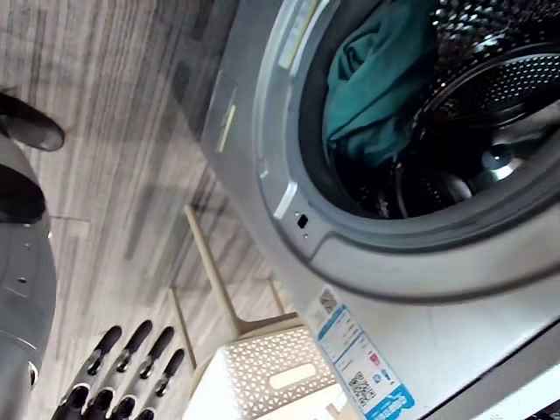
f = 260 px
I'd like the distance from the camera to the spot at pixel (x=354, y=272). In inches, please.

about 10.5 in

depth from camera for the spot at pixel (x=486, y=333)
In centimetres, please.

about 17.8 cm

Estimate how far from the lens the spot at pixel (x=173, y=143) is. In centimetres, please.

about 65.1 cm

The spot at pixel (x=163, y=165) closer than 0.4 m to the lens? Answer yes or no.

no

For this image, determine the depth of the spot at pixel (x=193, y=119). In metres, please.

about 0.638 m

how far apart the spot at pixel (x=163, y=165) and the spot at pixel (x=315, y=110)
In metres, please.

about 0.463 m

